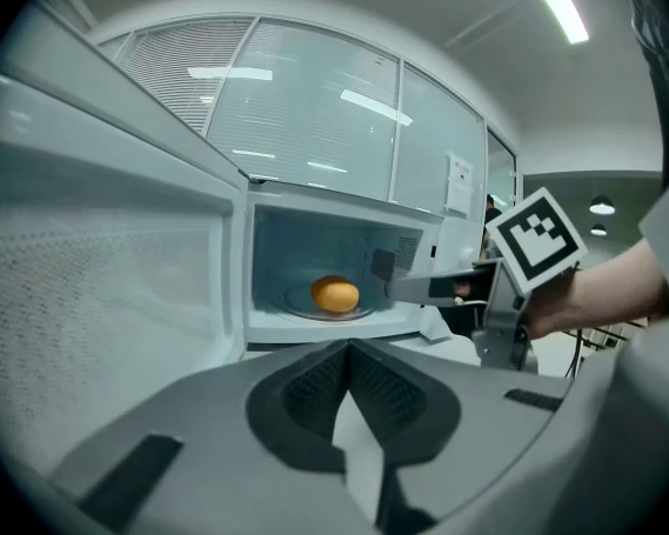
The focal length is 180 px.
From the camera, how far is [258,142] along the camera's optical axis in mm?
731

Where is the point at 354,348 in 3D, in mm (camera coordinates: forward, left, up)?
(99, -11, -48)

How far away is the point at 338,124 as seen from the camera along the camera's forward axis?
0.804m

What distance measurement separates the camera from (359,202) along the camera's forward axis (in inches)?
9.69

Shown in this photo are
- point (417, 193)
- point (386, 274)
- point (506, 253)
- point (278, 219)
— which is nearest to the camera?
point (506, 253)

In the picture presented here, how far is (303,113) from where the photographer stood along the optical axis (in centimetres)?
74.5

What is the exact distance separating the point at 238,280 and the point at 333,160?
34.53 inches

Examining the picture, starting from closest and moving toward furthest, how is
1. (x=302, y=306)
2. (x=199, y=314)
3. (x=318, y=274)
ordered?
1. (x=199, y=314)
2. (x=302, y=306)
3. (x=318, y=274)

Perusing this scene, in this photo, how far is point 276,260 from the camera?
49.7 cm

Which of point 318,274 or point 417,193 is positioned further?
point 417,193

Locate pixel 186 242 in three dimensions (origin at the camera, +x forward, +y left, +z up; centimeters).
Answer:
(11.5, 11.5, 1.7)

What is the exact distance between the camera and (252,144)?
726 mm

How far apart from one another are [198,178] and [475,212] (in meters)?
1.806

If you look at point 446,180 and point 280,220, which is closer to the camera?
point 280,220

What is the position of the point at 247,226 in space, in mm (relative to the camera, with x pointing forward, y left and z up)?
(214, 113, 52)

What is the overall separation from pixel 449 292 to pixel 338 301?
18.9 cm

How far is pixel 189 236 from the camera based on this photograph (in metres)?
0.118

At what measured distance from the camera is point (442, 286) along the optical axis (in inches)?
5.71

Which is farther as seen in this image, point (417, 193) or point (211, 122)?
point (417, 193)

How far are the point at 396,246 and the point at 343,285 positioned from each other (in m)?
0.155

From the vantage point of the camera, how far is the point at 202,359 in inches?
5.59

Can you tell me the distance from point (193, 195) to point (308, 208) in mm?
147

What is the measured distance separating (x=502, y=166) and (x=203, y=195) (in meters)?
2.593
